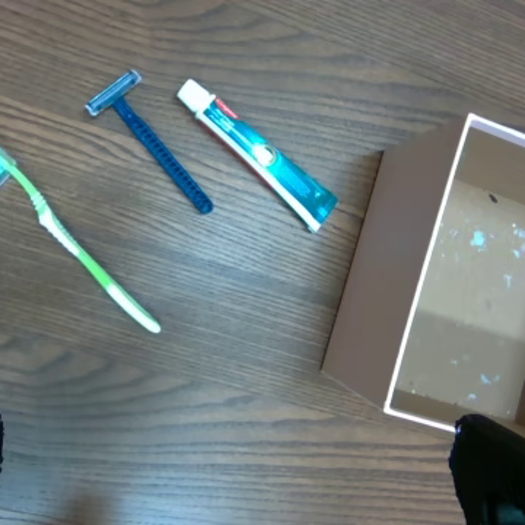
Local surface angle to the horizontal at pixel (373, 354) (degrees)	89°
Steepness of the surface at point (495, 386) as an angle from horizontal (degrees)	0°
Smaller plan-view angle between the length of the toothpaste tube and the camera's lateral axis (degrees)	41°
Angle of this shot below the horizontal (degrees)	76°
